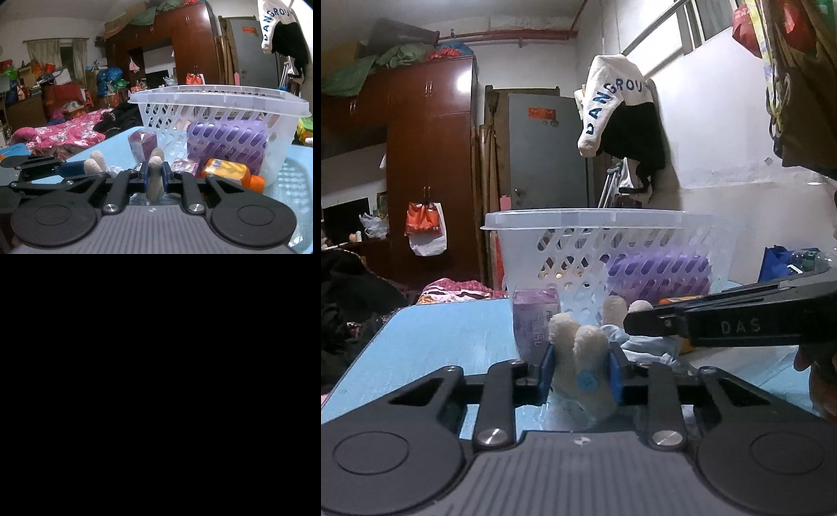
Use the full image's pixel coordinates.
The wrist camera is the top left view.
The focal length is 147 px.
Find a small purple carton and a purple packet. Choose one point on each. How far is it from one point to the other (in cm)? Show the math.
Small purple carton: pixel (143, 145), depth: about 23.6 cm
Purple packet: pixel (184, 166), depth: about 20.4 cm
Difference in the image plane: about 6.6 cm
Depth difference = 23.6 - 20.4 = 3.2 cm
Distance = sqrt(difference in the image plane^2 + depth difference^2) = sqrt(6.6^2 + 3.2^2) = 7.3 cm
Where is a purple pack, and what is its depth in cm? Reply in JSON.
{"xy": [227, 140], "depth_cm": 17.3}
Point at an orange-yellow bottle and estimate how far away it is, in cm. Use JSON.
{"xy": [232, 174], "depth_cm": 14.1}
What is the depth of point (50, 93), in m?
2.303
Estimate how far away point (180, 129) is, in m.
0.216
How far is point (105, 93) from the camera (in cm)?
314.6
